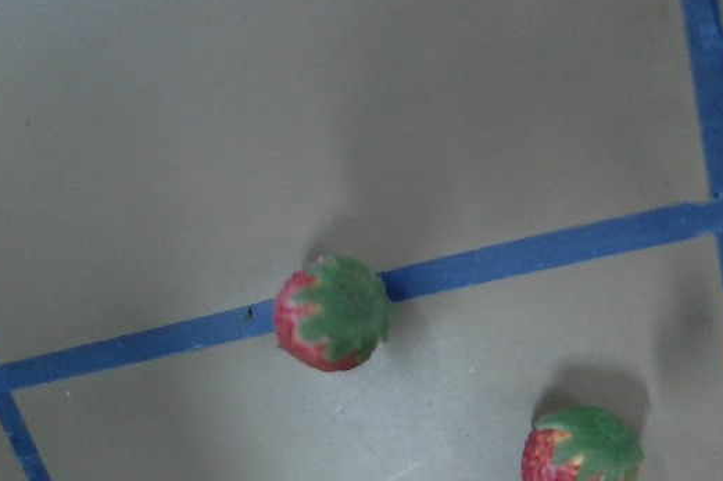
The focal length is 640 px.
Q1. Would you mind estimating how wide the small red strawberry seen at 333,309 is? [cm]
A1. 2.9 cm or so.

